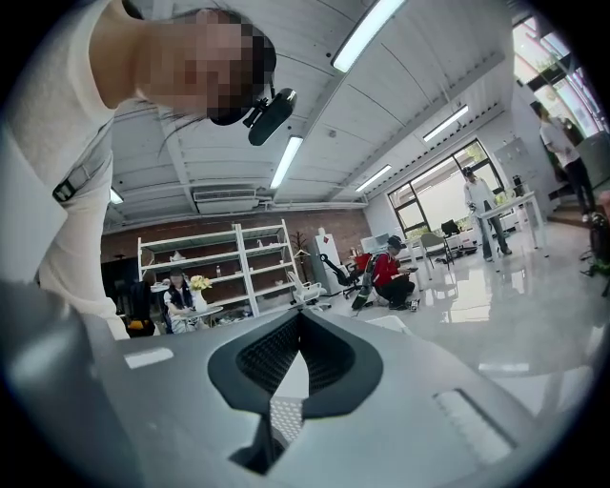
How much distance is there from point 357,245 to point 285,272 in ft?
9.133

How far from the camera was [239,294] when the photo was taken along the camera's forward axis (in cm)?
281.7

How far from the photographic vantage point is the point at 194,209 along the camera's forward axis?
2.759m

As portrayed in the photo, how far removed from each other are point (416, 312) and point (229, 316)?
3009 mm

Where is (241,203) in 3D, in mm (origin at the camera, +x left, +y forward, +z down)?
(1369, 2999, -786)

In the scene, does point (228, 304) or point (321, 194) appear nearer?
point (228, 304)

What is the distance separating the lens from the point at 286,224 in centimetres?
389.8

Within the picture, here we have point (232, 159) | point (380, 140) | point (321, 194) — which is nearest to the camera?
point (232, 159)

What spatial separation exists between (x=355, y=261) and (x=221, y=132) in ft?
13.253

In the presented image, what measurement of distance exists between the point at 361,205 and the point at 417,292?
3.946 m

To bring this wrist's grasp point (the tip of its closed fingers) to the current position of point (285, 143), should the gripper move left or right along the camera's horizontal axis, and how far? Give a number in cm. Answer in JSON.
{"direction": "left", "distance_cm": 29.7}

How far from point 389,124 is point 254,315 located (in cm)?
432.7

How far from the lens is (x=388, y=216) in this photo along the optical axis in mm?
4707

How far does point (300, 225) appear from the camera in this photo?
408.8cm

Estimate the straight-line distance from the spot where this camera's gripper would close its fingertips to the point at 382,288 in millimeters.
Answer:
1902

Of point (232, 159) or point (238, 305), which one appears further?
point (238, 305)

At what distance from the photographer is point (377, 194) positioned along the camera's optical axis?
15.989ft

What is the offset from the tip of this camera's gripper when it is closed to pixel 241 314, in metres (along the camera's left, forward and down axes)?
(1.233, 2.464, 1.449)

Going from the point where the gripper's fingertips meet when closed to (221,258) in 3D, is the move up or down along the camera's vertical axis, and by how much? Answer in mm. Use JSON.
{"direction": "down", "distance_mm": 338}

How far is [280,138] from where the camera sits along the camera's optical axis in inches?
79.65

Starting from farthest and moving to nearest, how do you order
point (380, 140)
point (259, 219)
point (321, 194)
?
1. point (321, 194)
2. point (259, 219)
3. point (380, 140)

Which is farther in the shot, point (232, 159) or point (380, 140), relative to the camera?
point (380, 140)

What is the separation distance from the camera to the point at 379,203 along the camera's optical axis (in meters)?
4.906

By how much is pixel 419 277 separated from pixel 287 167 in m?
2.683

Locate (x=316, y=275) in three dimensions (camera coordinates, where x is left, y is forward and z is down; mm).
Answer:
(-338, 3613, 943)

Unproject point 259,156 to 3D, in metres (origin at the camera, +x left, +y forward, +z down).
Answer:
(0.771, 2.283, -1.447)

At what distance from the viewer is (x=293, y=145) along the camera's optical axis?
5.931ft
